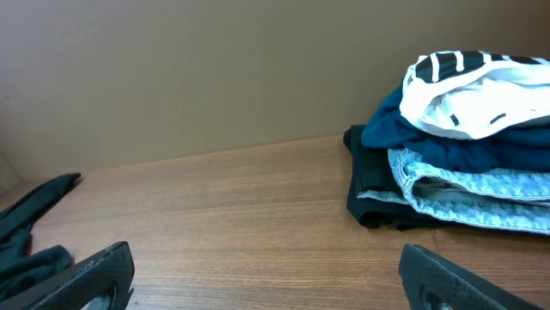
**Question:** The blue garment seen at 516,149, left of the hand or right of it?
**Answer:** Right.

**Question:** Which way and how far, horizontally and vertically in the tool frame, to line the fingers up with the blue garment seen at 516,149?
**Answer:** It's 27.3 cm right and 5.3 cm down.

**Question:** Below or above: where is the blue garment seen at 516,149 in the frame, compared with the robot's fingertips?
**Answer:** The blue garment seen at 516,149 appears above the robot's fingertips in the frame.

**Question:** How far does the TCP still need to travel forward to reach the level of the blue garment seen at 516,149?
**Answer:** About 21.4 cm along the axis.

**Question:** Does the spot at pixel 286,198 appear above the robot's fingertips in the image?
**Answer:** Yes.

